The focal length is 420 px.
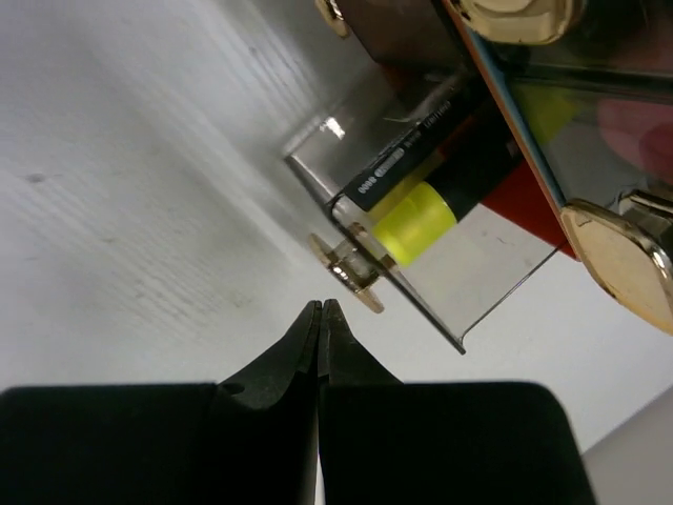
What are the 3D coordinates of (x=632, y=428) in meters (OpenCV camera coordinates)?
(0.265, 0.156, 0.370)

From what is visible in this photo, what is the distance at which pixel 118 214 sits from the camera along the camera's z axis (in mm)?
160

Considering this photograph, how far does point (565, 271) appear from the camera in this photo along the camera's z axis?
25.6cm

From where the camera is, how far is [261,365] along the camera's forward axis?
0.09 meters

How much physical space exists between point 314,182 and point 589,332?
9.36 inches

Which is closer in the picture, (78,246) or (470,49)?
(470,49)

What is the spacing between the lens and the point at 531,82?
9.1cm

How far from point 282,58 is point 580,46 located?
11.0 cm

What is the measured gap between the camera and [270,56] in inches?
5.99

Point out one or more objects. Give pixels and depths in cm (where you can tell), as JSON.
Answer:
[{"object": "gold knob", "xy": [347, 271], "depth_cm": 14.1}, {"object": "clear drawer", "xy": [463, 263]}]

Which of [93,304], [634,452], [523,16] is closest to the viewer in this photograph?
[523,16]

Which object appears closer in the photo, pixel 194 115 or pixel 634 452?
pixel 194 115

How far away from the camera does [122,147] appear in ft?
0.49

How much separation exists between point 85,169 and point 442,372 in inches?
8.72

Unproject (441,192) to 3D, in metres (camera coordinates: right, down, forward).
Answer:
(0.042, -0.026, 0.171)

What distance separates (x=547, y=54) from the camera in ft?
0.26

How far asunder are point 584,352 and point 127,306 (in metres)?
0.30

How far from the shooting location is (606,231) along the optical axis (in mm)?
85
